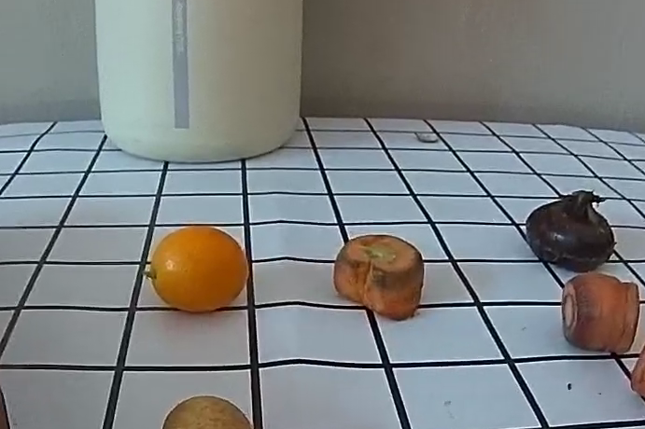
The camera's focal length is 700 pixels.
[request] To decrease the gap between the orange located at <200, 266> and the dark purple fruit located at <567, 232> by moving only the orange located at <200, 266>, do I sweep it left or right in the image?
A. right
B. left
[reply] A
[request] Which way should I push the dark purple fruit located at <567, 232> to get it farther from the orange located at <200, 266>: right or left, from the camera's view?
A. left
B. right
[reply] B
